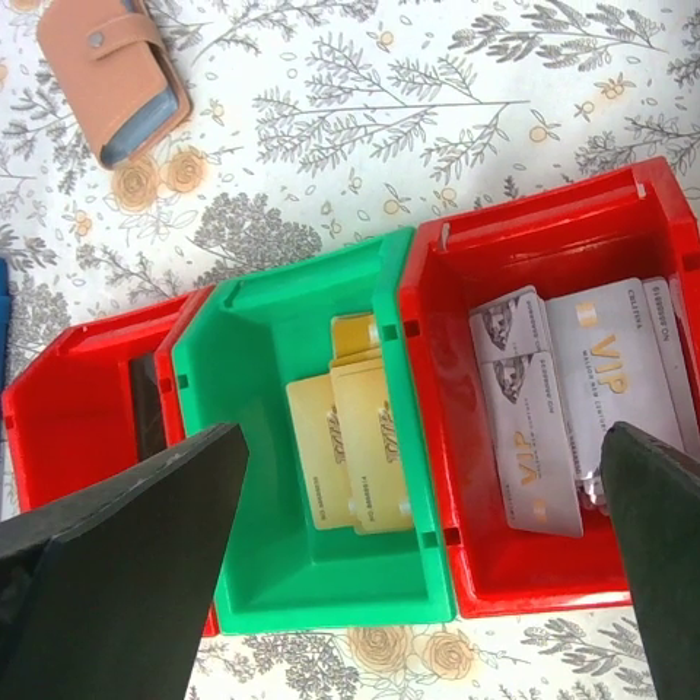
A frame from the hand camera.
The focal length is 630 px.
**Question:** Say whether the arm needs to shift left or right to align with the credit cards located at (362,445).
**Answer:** Left.

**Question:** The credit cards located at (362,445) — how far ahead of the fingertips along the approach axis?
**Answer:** 10.2 cm.

